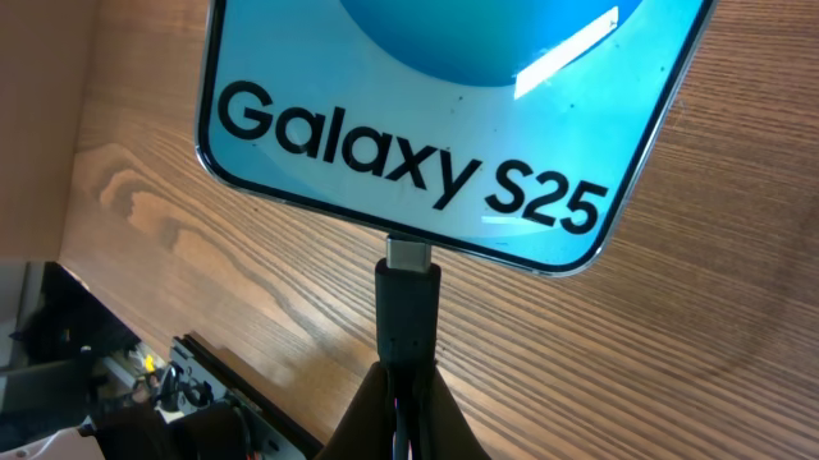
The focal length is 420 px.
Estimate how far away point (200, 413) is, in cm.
39.8
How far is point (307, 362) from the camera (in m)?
0.40
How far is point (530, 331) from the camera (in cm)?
29.2
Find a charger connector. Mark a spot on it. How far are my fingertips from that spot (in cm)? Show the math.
Where the fingertips would meet: at (404, 381), depth ≈ 9.5 cm
Charger connector: at (410, 300), depth ≈ 8.2 cm
Forward = object depth - fingertip depth = 8.2 - 9.5 = -1.3 cm
Right of the fingertips ≈ 0.1 cm
Down from the fingertips ≈ -2.1 cm
Total distance = √(forward² + right² + down²) = √((-1.3)² + 0.1² + (-2.1)²) = 2.5 cm
